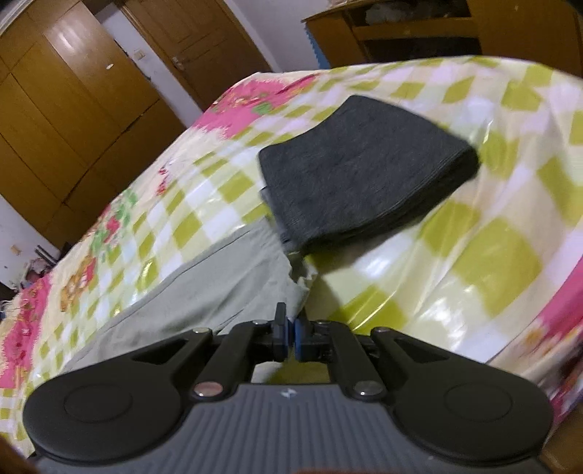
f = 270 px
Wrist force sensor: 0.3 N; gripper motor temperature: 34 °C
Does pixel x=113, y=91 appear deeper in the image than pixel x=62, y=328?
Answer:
yep
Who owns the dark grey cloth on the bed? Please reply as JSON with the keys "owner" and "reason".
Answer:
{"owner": null, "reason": "The photo can't show who owns the cloth."}
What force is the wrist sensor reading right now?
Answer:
0.3 N
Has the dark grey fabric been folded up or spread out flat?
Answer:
Folded up
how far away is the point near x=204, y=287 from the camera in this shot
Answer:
~35.4 centimeters
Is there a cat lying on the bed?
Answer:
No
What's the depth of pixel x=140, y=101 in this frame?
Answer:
~176.5 centimeters
